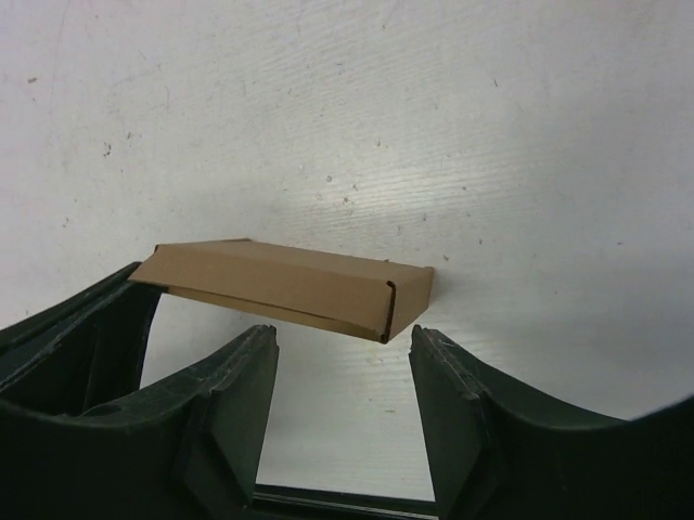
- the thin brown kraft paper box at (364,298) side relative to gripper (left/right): right
